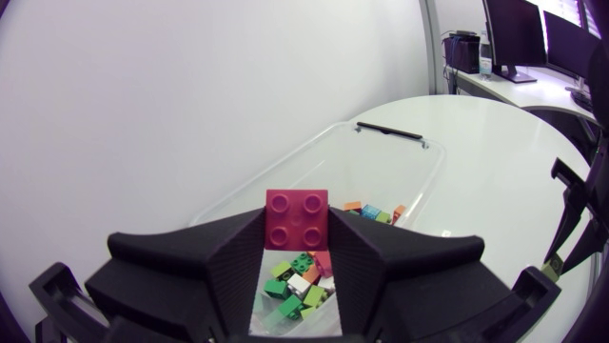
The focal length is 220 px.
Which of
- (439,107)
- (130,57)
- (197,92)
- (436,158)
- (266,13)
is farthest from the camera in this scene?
(439,107)

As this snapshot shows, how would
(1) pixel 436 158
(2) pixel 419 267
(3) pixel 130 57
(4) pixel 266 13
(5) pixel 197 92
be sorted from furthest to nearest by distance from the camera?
1. (4) pixel 266 13
2. (5) pixel 197 92
3. (3) pixel 130 57
4. (1) pixel 436 158
5. (2) pixel 419 267

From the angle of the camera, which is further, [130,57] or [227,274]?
[130,57]

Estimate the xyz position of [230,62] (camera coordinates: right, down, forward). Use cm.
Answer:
(-15.2, -21.8, 45.8)

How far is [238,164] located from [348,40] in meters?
0.56

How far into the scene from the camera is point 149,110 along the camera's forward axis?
0.37 metres

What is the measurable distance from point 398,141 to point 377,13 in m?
0.78

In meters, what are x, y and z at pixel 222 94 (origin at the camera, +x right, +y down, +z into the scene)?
(-0.171, -0.141, 0.470)

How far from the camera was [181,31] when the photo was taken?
0.36 metres

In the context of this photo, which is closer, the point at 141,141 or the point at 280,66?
the point at 141,141

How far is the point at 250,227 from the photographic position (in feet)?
0.25

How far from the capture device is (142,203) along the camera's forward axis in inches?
15.70

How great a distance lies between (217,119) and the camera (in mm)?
480

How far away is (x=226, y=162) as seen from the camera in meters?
0.52

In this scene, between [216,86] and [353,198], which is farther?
[216,86]

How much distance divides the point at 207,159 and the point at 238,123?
0.381 ft

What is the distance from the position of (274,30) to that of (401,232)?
0.57 metres

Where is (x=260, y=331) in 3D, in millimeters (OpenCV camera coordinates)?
(-53, 263, 242)

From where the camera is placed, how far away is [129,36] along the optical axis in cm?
28.9

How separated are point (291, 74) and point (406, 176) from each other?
0.42 metres

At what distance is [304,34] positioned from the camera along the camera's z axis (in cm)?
56.1

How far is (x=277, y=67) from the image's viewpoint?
0.54m

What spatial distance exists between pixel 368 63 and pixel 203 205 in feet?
2.52
